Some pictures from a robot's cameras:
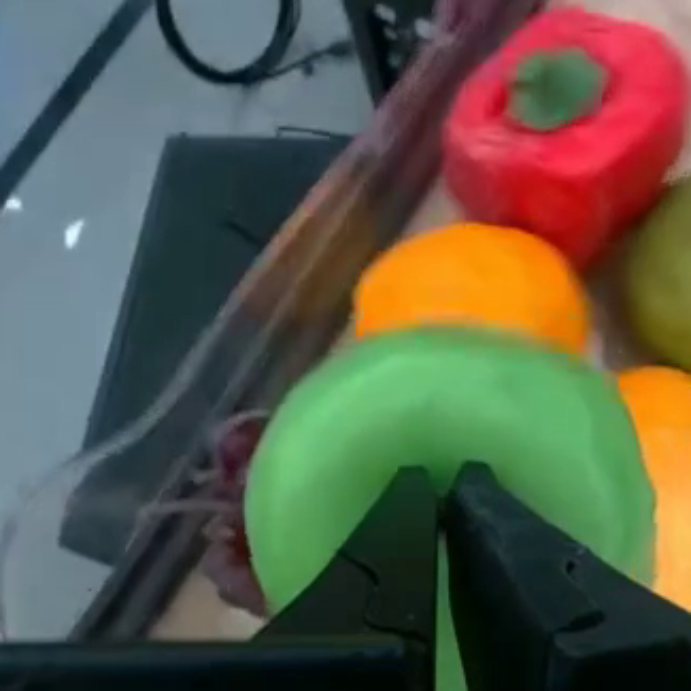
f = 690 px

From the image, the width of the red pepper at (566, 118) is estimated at 66 mm.
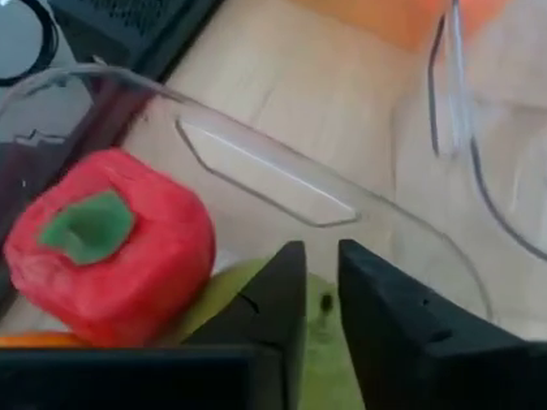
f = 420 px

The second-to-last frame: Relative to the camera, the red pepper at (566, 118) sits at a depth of 195 mm.
